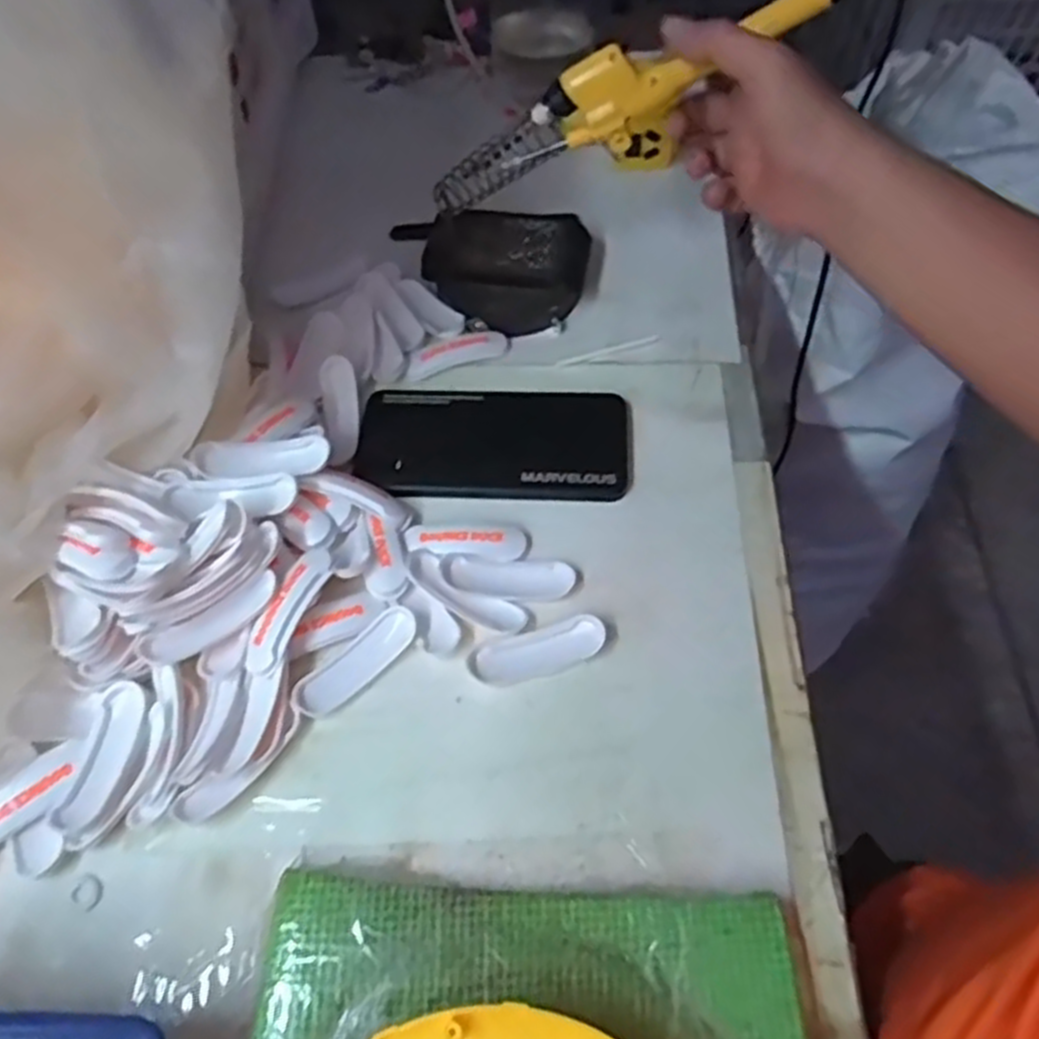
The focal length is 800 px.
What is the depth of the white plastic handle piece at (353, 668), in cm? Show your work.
Opposite edges: (299, 712), (414, 616)
Real span across the line of sight ≈ 7.5 cm
Span in the image = √((414 − 299)² + (712 − 616)²) = 150 px
Depth = focal length × real span ÷ span in the image = 800 × 7.5 ÷ 150 = 40.0 cm
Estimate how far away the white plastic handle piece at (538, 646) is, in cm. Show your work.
Opposite edges: (471, 673), (608, 632)
Real span across the line of sight ≈ 7.3 cm
Span in the image = √((608 − 471)² + (673 − 632)²) = 143 px
Depth = focal length × real span ÷ span in the image = 800 × 7.3 ÷ 143 = 40.8 cm
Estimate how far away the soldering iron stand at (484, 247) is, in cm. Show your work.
Opposite edges: (421, 265), (567, 146)
Real span across the line of sight ≈ 12.0 cm
Span in the image = √((567 − 421)² + (265 − 146)²) = 188 px
Depth = focal length × real span ÷ span in the image = 800 × 12.0 ÷ 188 = 51.1 cm
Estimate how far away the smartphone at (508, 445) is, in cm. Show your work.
Opposite edges: (357, 441), (630, 448)
Real span across the line of sight ≈ 16.3 cm
Span in the image = √((630 − 357)² + (448 − 441)²) = 273 px
Depth = focal length × real span ÷ span in the image = 800 × 16.3 ÷ 273 = 47.8 cm
